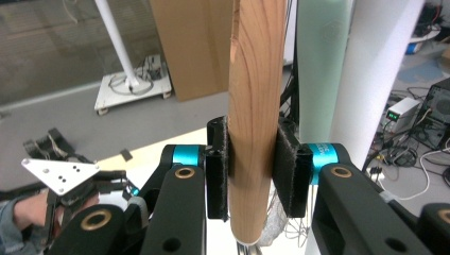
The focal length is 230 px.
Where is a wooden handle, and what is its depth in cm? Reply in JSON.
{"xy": [258, 15], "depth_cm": 7.3}
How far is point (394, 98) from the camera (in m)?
1.673
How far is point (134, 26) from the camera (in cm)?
217.3
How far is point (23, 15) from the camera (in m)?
1.964
